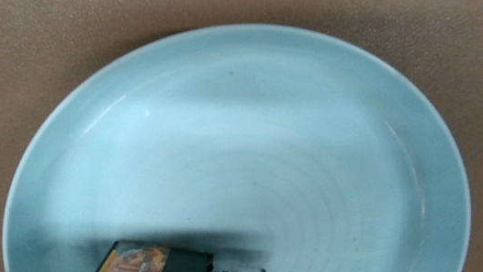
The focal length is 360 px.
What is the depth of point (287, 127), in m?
0.142
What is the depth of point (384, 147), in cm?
14.4
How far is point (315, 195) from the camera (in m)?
0.154
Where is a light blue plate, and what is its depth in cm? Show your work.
Location: (266, 146)
Edges: (7, 201), (469, 201)
Apparent span = 469 − 7 = 462 px
Real span ≈ 17.5 cm
Depth = focal length × real span / apparent span = 360 × 17.5 / 462 = 13.6 cm
